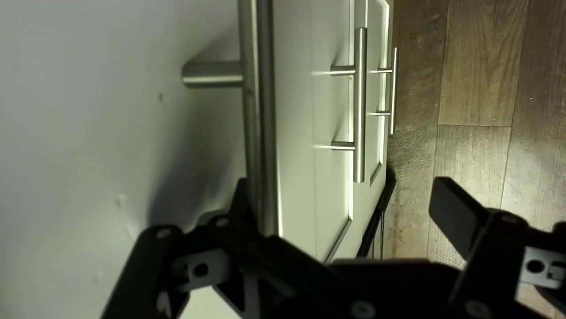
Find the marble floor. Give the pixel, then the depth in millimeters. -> This photo doesn't show any marble floor.
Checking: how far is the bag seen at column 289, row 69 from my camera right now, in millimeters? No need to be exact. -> I can't tell, because I don't see any bag.
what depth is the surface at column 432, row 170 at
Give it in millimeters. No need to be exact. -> 835 millimetres.
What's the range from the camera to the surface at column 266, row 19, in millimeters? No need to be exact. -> 108 millimetres.
